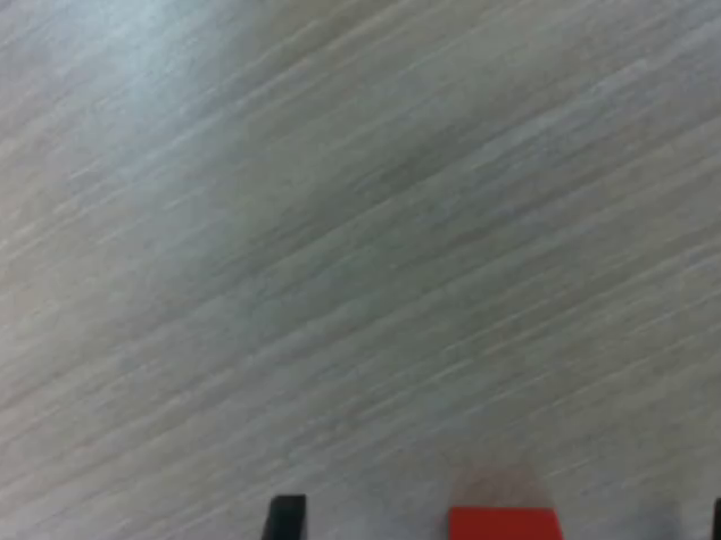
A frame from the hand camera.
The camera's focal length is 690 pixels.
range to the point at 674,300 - 0.157 m.
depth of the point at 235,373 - 0.173 m.
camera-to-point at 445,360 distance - 0.166 m.
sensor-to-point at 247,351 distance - 0.171 m.
